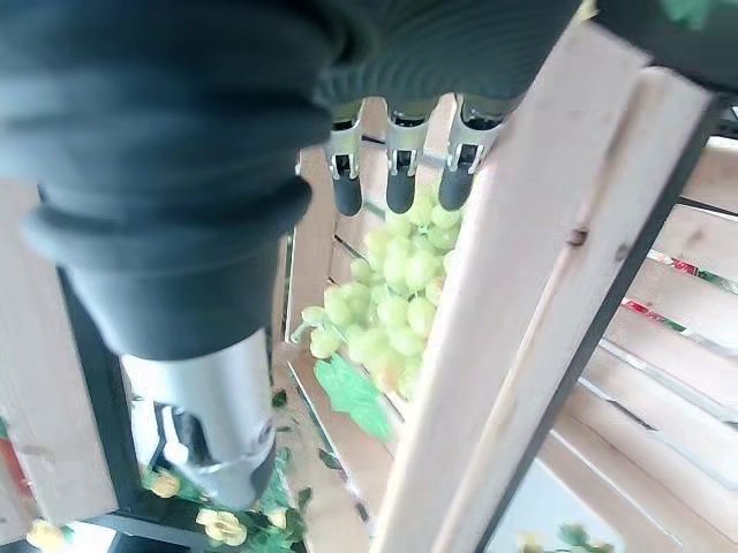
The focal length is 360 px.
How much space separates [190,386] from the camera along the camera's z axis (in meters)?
0.068

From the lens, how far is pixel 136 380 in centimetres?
7.0

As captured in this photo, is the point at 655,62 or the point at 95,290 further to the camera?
the point at 655,62

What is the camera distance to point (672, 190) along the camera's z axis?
0.188 m

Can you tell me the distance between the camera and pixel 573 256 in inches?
6.85

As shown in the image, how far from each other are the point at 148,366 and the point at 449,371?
0.138 m

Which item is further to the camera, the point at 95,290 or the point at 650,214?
the point at 650,214

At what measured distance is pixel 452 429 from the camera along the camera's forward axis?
200mm

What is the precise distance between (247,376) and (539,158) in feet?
0.423

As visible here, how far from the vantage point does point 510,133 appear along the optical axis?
0.124 meters

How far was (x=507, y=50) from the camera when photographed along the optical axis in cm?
7.3

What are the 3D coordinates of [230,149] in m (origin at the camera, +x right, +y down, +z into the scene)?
(-0.016, -0.019, 0.048)

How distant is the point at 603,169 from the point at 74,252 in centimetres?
18.7

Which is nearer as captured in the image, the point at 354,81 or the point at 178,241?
the point at 178,241

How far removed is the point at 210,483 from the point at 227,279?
47mm

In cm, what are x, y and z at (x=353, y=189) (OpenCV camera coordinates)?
(0.1, -4.9, 16.9)

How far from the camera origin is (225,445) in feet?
0.245
